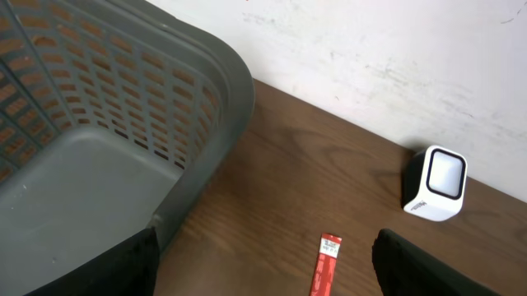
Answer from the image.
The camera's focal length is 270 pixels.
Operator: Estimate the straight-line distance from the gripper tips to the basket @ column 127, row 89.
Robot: 30.5 centimetres
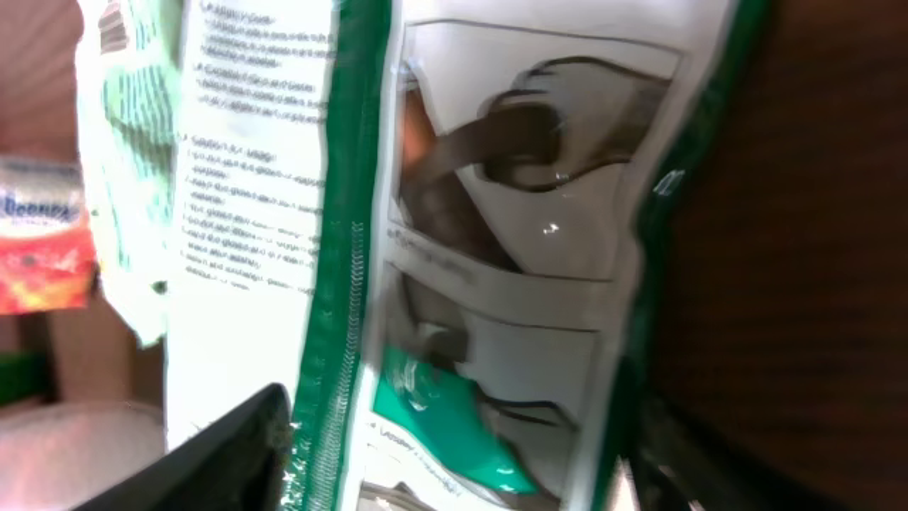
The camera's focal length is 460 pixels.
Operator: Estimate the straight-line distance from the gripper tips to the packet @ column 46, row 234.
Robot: 21.1 centimetres
